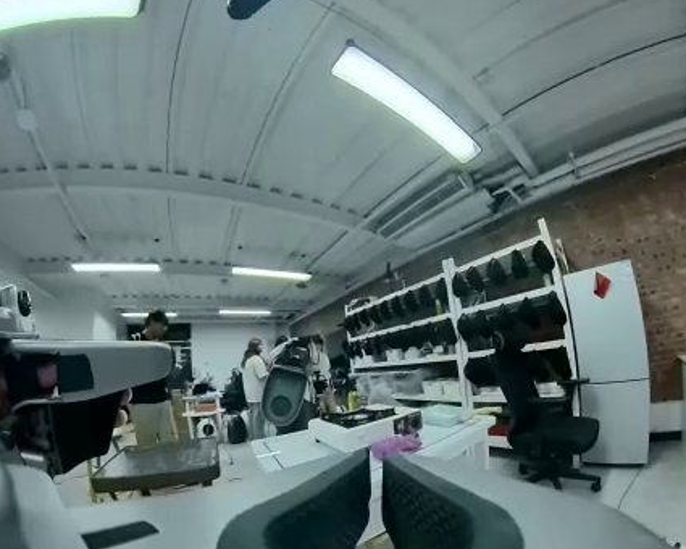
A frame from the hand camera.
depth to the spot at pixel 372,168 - 255 cm
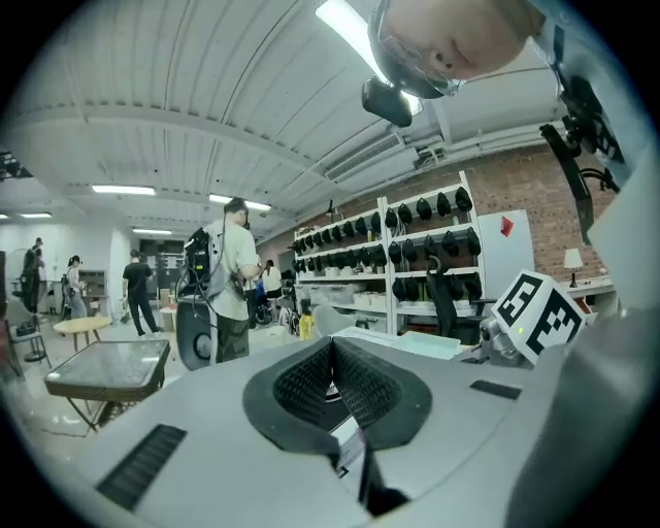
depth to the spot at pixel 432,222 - 200 cm
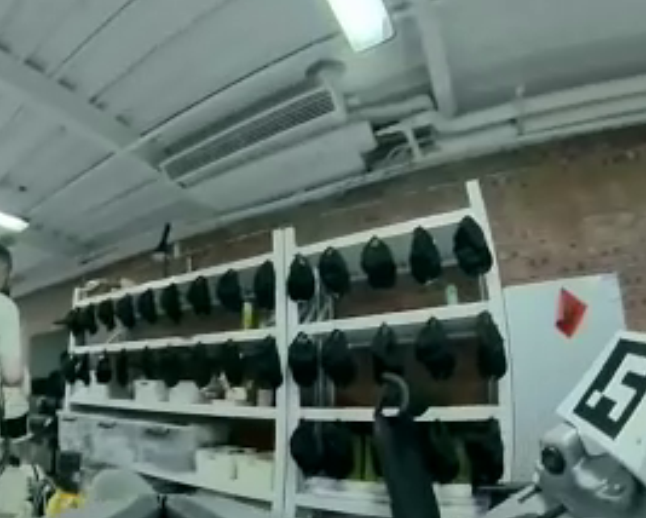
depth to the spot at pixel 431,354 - 168 cm
